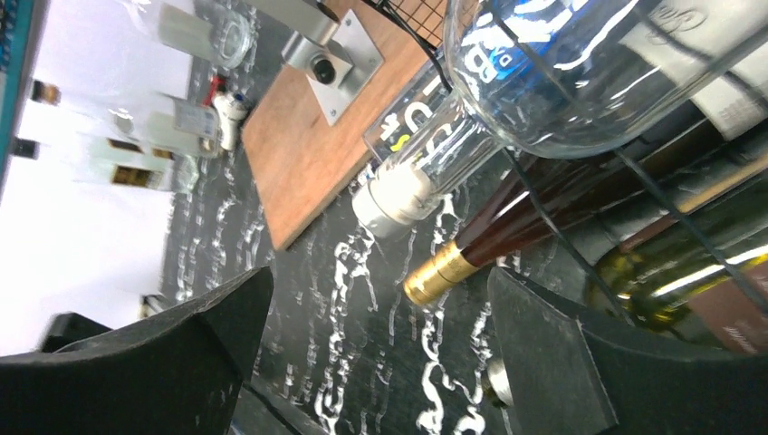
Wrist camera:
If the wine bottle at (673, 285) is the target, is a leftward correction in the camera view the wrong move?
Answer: yes
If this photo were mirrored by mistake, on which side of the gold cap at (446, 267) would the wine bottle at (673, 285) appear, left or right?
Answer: left
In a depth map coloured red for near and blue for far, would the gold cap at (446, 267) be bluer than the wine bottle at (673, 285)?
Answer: yes
